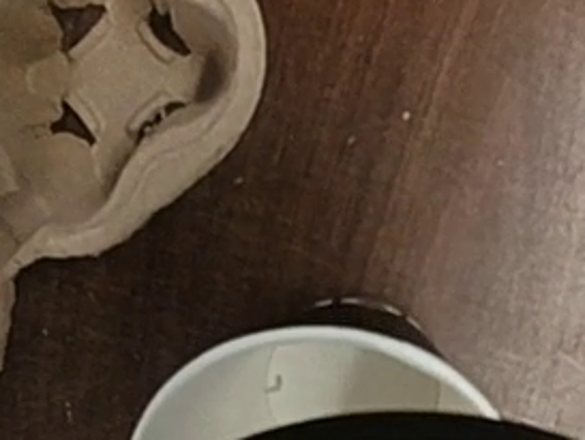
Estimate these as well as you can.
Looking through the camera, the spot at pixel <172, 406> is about 14.4 centimeters away.
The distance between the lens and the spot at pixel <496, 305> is 24.0 centimeters.
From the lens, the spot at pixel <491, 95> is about 23.6 centimeters away.
